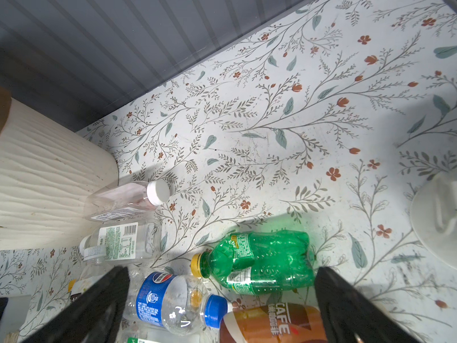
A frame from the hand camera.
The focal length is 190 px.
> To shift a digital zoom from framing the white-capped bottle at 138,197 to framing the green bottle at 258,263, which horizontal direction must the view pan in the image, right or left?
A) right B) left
A
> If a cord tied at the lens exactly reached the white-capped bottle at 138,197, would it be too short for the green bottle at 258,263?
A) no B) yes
A
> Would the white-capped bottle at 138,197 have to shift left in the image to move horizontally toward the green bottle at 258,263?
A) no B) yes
A
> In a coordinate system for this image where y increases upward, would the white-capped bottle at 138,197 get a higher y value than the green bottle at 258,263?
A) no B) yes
B
